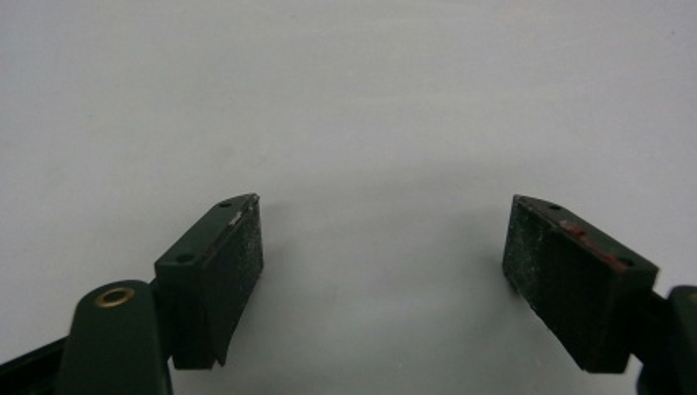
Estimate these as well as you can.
Tell me the distance from the viewpoint to pixel column 303, row 140. Measure in cm. 14.2 cm
Tell me the distance from the viewpoint to pixel column 485, row 259. Measure in cm. 12.0 cm
Tell me the distance from the viewpoint to pixel column 633, row 132. Measure in cm. 14.2 cm
